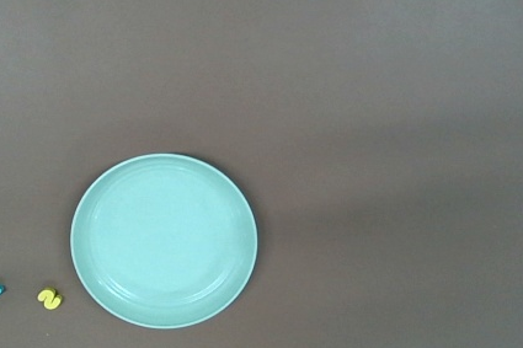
Quick check: width of the blue plate?
A: 7.0 centimeters B: 11.8 centimeters C: 4.1 centimeters D: 19.8 centimeters
Answer: D: 19.8 centimeters
How far is the blue plate from me, looking through this camera?
A: 29.5 centimeters B: 52.8 centimeters C: 16.4 centimeters
Answer: B: 52.8 centimeters
